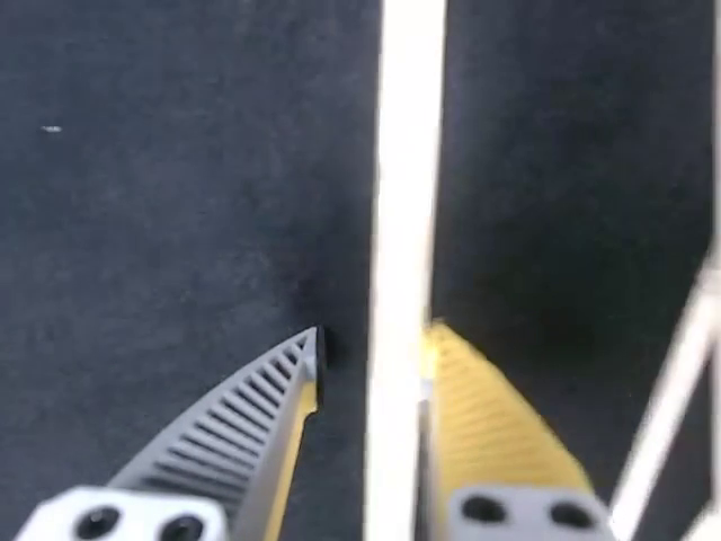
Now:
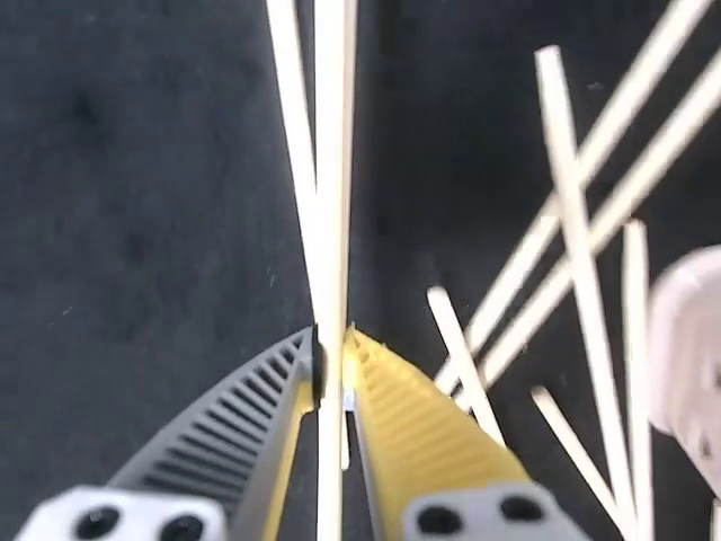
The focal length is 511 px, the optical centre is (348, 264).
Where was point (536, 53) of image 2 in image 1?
out of view
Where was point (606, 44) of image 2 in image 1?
out of view
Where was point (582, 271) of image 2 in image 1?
out of view
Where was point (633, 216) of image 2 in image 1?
out of view
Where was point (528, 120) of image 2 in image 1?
out of view
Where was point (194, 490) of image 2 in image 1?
on the gripper
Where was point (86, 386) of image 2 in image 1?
out of view
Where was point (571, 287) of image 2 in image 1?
out of view
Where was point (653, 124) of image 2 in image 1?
out of view
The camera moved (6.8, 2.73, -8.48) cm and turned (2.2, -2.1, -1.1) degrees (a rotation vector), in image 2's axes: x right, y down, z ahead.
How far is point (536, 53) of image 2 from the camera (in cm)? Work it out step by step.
In image 1: out of view, so can't triangulate
Estimated depth ~ 12.4 cm
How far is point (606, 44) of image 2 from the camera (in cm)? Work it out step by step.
In image 1: out of view, so can't triangulate
Estimated depth ~ 12.3 cm
